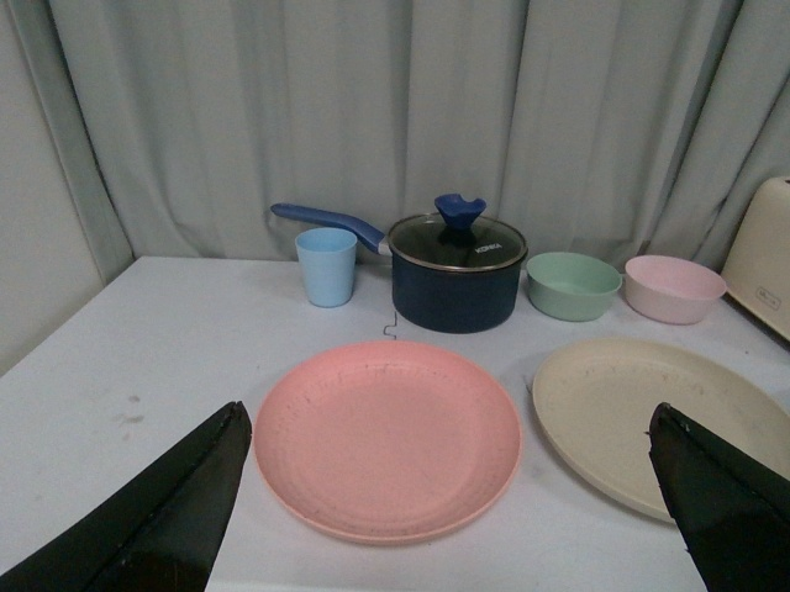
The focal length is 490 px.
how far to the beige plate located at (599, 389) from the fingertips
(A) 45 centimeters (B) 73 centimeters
A
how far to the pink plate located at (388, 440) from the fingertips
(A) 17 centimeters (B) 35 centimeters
B
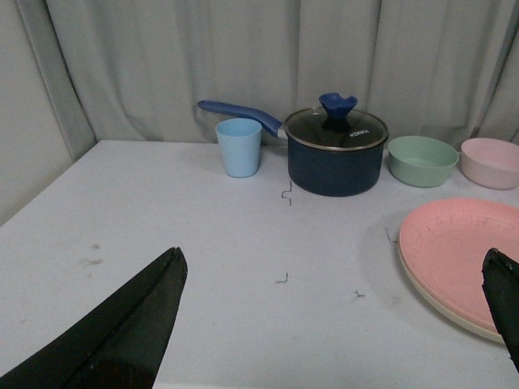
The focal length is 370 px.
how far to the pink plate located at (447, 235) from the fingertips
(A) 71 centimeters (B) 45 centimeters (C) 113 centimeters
B
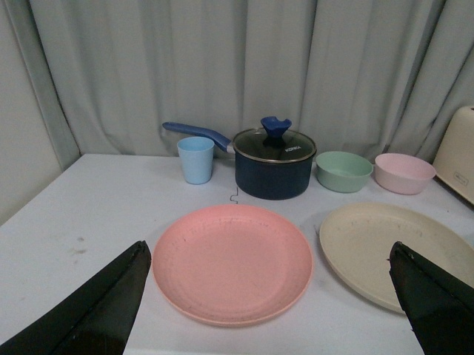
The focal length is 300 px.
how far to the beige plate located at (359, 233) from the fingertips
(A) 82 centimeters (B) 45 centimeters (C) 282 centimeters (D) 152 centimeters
B
